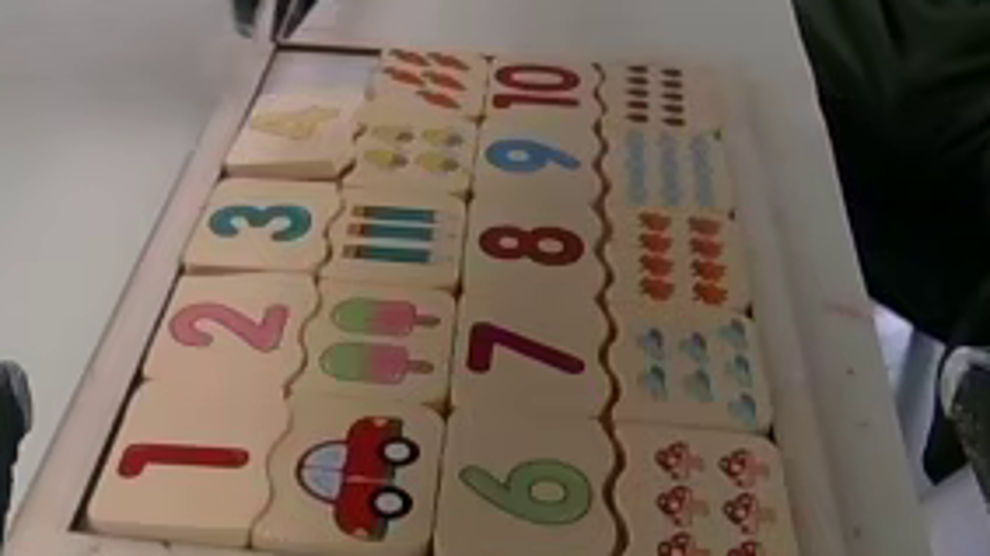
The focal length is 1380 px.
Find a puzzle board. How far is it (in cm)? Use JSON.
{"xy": [453, 358], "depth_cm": 25.3}
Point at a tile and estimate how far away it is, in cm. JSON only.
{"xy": [701, 505], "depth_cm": 22.3}
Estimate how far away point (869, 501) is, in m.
0.230
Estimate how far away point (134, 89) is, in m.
0.349
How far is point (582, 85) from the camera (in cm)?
34.5
